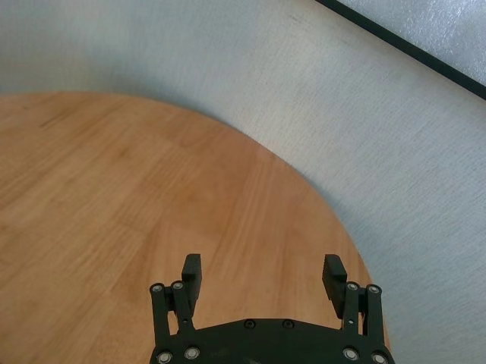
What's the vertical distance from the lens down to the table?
0.288 m.

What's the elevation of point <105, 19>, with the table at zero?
0.047 m.

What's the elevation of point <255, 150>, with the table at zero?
0.000 m.

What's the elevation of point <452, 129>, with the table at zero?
0.187 m.

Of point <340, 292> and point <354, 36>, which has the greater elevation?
Point <354, 36>.

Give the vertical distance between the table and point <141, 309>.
0.000 m.

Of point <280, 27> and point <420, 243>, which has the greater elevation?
Point <280, 27>.

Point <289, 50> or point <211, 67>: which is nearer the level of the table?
Point <211, 67>.

